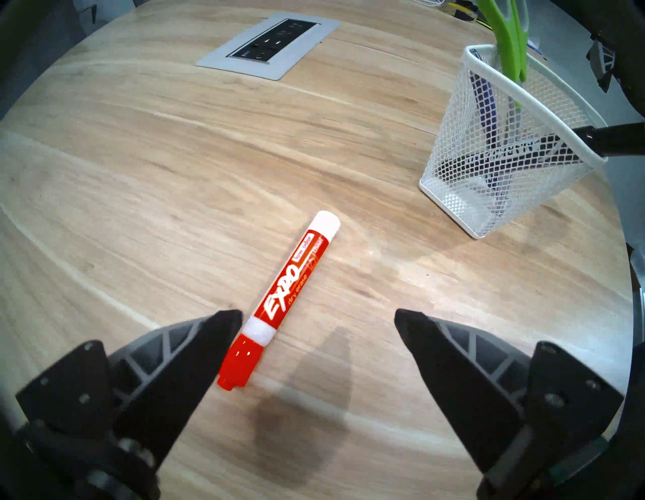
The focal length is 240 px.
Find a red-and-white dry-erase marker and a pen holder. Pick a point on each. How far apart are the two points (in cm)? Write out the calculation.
Red-and-white dry-erase marker: at (258, 330), depth: about 13.5 cm
Pen holder: at (507, 151), depth: about 12.5 cm
Difference in the image plane: about 17.4 cm
Depth difference = 13.5 - 12.5 = 1.0 cm
Distance = sqrt(difference in the image plane^2 + depth difference^2) = sqrt(17.4^2 + 1.0^2) = 17.4 cm
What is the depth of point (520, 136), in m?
0.110
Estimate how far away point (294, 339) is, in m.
0.144
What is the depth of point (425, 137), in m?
0.239
